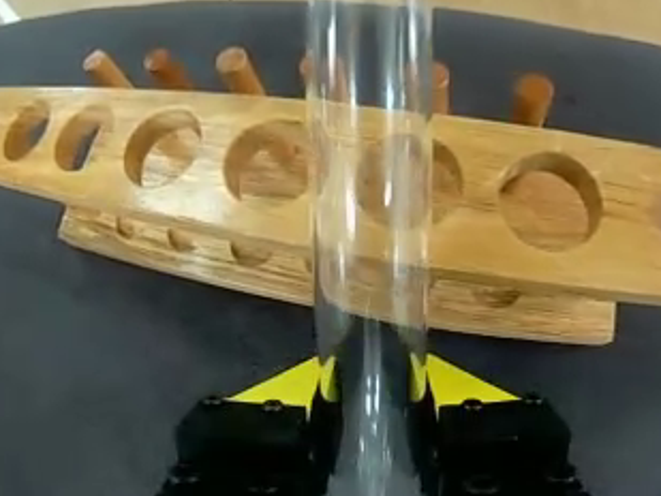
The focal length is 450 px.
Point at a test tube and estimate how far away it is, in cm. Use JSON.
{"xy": [369, 45], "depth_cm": 8.3}
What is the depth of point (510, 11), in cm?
121.1
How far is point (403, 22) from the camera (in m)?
0.084
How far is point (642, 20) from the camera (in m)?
1.169
